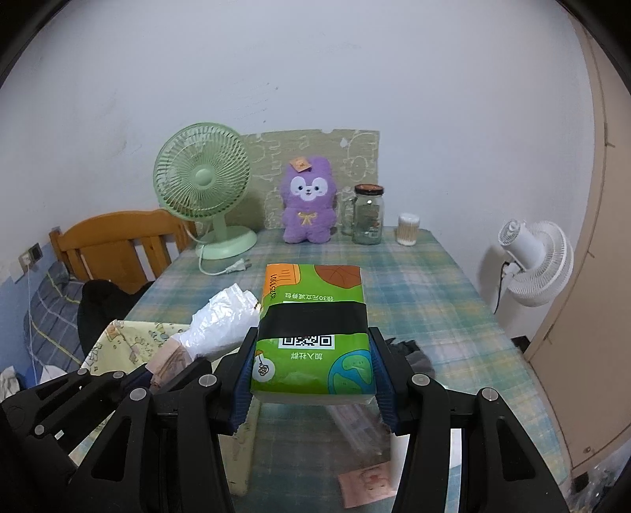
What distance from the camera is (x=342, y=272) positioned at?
0.417 feet

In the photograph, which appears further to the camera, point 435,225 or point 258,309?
point 435,225

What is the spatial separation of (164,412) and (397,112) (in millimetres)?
708

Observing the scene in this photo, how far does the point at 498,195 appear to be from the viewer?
0.602 metres

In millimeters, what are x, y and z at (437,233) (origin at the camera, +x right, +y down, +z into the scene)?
(391, -122, 693)

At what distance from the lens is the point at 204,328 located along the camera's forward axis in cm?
12.8

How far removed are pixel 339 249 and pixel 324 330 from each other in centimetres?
48.9

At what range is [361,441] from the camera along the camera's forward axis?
20.4cm

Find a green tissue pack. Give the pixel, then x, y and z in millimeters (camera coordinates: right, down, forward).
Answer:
[312,324], at (-1, 23, 104)

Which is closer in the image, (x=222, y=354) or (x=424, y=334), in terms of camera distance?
(x=222, y=354)

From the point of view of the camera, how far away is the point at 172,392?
0.071 metres

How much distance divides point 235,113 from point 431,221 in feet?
2.127

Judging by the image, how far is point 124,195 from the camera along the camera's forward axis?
631 millimetres

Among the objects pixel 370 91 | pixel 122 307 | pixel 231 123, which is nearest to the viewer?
pixel 370 91

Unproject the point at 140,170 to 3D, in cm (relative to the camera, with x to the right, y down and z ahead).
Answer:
(-56.3, -32.9, 59.2)

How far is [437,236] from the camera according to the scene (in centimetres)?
69.8

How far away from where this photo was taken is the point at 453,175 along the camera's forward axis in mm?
593

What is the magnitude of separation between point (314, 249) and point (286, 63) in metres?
0.504
